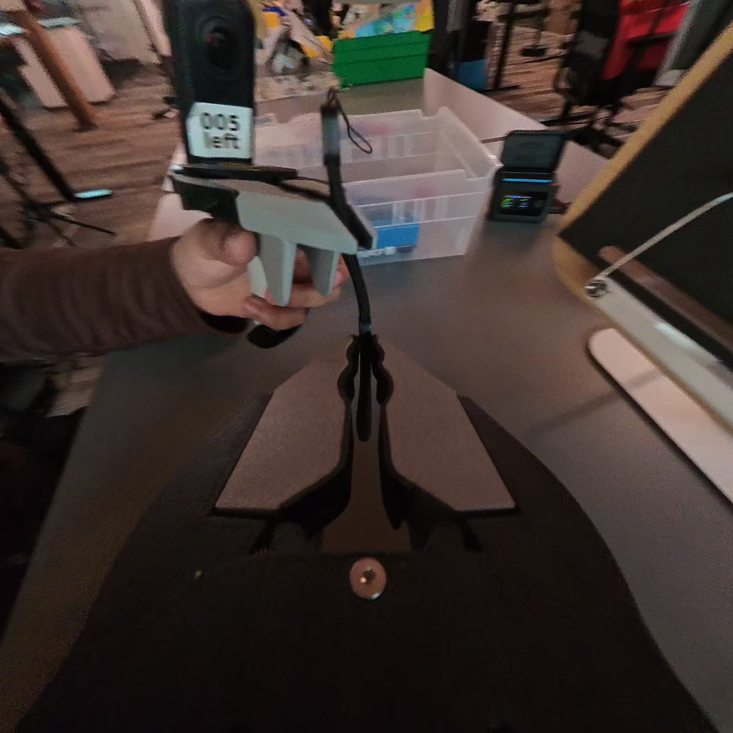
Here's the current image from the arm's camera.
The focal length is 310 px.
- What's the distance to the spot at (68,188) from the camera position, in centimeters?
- 228.0 cm
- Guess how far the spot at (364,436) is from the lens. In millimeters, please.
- 145 mm
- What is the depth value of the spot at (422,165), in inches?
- 18.5 in
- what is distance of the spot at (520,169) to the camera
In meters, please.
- 0.410 m
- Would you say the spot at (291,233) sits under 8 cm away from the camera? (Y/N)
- N
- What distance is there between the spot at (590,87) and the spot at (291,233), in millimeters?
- 2679 mm
